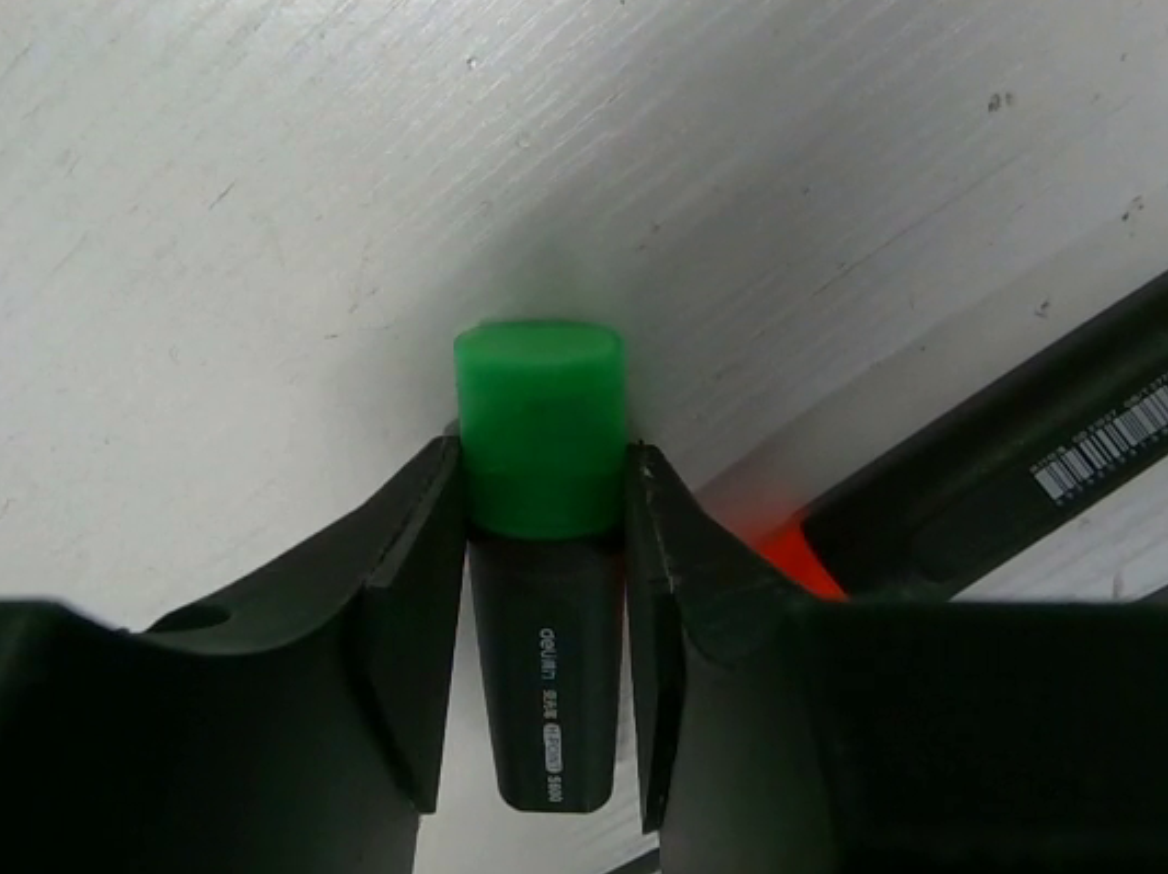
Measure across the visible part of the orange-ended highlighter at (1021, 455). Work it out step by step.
Actual span ≈ 2.4 cm
Edges: (981, 393), (1064, 521)
Span in pixels = sqrt((1064 - 981)^2 + (521 - 393)^2) = 153 px
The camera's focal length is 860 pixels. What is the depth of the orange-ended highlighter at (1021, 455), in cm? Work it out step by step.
Distance from the camera = focal length * actual span / span in pixels = 860 * 2.4 / 153 = 13.5 cm
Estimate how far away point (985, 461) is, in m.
0.135
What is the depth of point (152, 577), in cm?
16.5
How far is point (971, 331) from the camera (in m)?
0.138
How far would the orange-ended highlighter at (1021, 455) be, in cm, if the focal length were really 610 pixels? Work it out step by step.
Distance from the camera = focal length * actual span / span in pixels = 610 * 2.4 / 153 = 9.6 cm
